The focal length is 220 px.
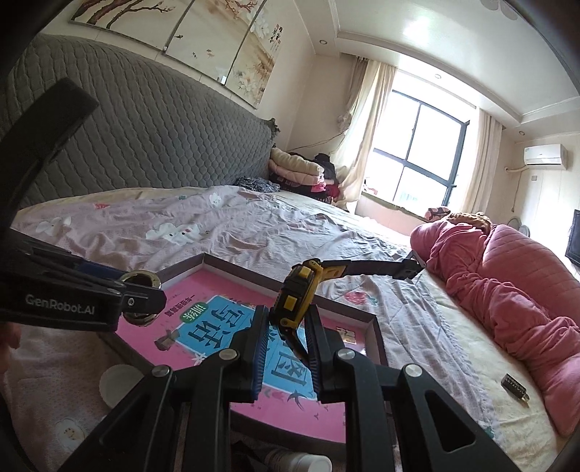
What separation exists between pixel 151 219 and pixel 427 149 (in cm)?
387.2

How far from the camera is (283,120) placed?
231.7cm

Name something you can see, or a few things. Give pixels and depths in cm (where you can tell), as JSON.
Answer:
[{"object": "pink quilt", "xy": [508, 290]}, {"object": "white bottle", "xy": [300, 461]}, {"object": "box", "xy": [373, 326], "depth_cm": 30.6}, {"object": "grey headboard", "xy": [144, 138], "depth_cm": 65.2}, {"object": "ring", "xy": [141, 281]}]

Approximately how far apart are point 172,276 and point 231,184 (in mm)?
1212

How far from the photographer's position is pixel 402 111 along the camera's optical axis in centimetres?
274.1

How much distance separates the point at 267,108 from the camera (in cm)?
188.6

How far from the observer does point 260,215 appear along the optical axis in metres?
0.760

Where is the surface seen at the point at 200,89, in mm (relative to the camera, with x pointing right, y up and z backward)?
(-451, 845, -848)

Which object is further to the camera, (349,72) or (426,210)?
(426,210)

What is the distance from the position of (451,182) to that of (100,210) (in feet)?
13.403

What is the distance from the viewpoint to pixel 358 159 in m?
2.425

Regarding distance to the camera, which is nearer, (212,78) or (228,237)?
(228,237)

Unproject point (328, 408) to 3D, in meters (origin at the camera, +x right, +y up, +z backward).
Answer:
(0.039, -0.149, -0.175)

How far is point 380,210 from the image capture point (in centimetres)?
272.2

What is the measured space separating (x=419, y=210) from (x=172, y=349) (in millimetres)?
3427

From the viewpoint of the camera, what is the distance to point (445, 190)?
2891 mm

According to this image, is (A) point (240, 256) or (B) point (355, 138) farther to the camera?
(B) point (355, 138)

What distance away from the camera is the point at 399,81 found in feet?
7.950
